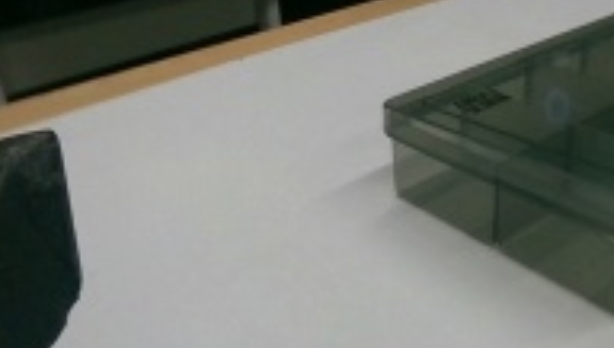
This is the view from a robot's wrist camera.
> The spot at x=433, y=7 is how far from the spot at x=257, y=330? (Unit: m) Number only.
0.422
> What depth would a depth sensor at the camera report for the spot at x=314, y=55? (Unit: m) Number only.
0.509
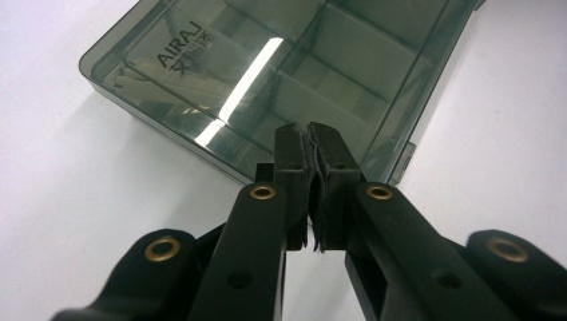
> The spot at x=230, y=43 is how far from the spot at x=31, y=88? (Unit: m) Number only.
0.118
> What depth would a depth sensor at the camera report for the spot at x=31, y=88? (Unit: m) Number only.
0.160
